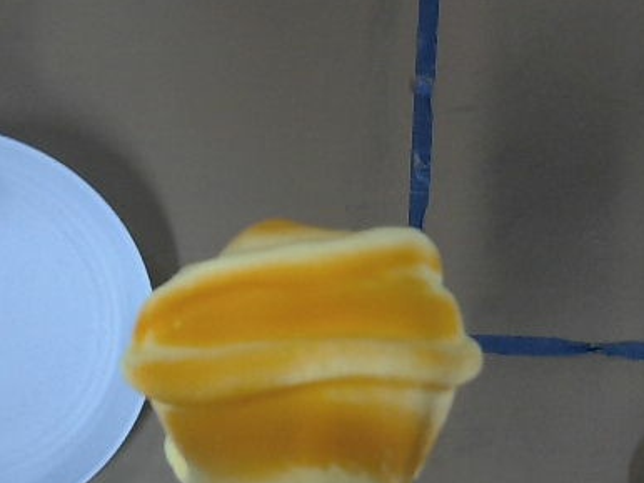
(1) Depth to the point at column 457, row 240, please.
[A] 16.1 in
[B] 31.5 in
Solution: A
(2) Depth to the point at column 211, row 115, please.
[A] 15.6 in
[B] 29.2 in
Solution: A
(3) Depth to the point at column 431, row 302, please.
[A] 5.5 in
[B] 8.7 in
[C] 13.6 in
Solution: A
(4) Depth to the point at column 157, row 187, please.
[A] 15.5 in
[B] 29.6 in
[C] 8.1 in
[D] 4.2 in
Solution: A
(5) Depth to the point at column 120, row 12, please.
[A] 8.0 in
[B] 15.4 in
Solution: B
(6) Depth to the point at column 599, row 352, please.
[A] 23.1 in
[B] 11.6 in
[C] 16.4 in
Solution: C
